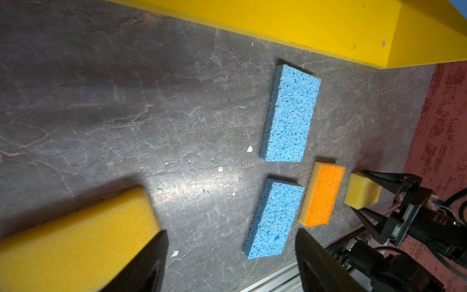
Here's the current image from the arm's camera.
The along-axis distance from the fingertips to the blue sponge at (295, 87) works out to 16.8 centimetres.
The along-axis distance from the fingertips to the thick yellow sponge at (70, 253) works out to 2.3 centimetres.
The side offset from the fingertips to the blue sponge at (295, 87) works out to 8.9 centimetres right.
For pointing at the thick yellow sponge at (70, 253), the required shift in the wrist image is down.
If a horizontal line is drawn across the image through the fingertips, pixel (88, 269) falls below it.
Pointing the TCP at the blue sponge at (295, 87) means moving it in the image up.
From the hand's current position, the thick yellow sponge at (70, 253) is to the left.
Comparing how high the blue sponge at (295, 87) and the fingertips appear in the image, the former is higher.
